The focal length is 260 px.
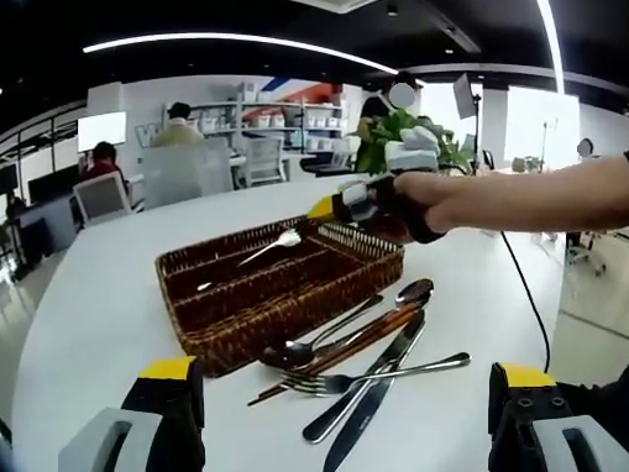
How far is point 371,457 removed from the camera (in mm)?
143

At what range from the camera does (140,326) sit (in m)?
0.282

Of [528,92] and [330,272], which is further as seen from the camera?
[528,92]

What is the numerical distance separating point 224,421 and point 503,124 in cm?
493.7

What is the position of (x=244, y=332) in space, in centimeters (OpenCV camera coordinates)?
(-6.9, 9.2, 23.2)

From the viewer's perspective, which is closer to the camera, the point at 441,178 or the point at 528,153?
the point at 441,178

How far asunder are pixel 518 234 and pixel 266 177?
2600 mm

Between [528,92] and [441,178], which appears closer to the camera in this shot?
[441,178]

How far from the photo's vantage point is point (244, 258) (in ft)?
1.299

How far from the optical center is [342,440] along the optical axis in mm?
160

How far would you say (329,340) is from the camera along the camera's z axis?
27.4 centimetres

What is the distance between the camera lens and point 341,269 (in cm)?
38.3

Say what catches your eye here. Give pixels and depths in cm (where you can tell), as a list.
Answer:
- fork [249, 261]: 40.1 cm
- wicker tray [205, 319]: 28.9 cm
- white bench [88, 325]
- spoon [310, 344]: 26.6 cm
- knife [372, 392]: 20.5 cm

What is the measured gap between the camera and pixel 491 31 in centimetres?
202.8

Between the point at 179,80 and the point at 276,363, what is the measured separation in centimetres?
463.7

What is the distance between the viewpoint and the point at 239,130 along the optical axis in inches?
154.79

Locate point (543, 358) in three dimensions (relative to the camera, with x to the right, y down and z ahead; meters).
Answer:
(0.259, 0.147, 0.190)

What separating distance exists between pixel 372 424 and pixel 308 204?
69.6cm
